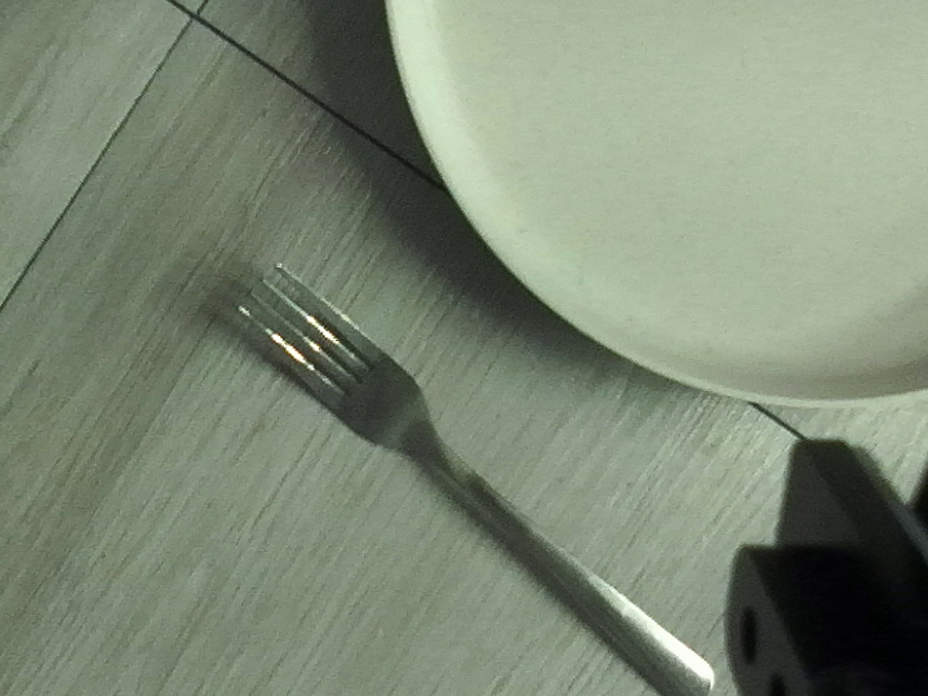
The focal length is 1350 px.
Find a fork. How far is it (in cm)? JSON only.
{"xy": [300, 325], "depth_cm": 39.1}
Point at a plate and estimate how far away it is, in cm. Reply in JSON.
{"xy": [742, 63], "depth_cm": 39.1}
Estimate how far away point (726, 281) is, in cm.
39.6
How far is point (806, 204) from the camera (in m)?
0.395
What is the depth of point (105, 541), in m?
0.399
